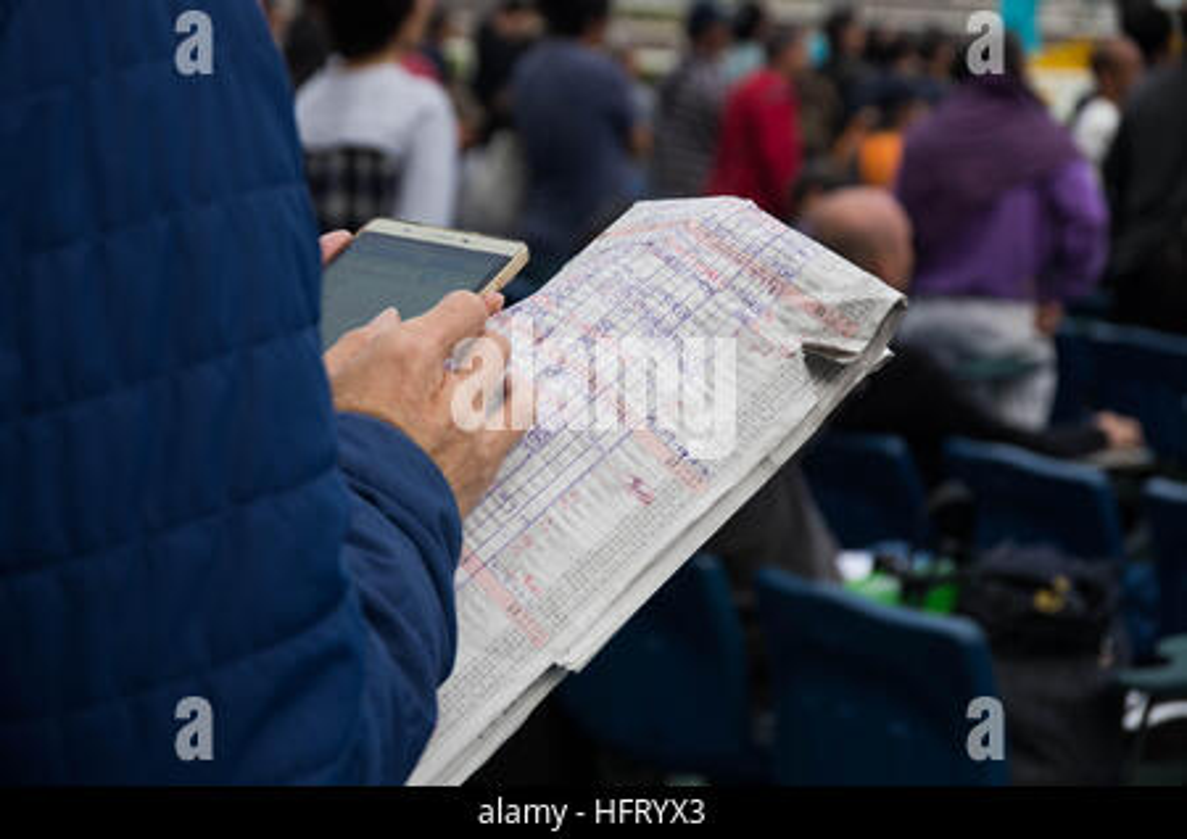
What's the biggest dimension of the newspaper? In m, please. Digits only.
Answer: 0.39
